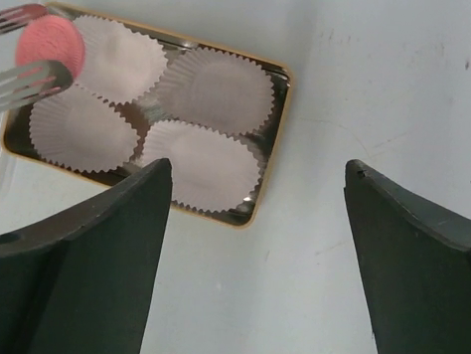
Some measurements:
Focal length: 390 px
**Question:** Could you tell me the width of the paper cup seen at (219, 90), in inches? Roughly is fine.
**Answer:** Just about 2 inches.

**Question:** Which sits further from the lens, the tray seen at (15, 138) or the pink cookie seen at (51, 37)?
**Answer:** The tray is further away.

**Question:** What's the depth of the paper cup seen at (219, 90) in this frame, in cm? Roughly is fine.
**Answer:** Maybe 28 centimetres.

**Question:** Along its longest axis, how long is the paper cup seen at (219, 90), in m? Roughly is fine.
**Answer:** Around 0.08 metres long.

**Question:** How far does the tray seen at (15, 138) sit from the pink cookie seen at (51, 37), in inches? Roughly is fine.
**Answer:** Estimated: 4 inches.

